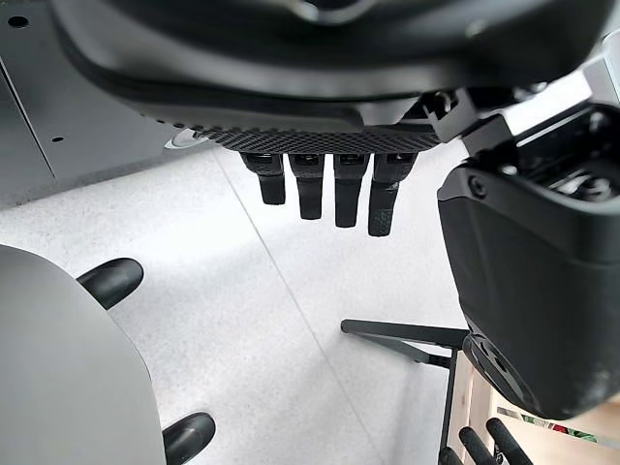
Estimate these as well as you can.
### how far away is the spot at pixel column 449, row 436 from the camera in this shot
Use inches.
16 inches.

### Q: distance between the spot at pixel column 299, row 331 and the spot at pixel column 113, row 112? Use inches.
21 inches.

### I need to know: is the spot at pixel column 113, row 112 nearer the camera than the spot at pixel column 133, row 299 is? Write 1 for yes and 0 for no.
1

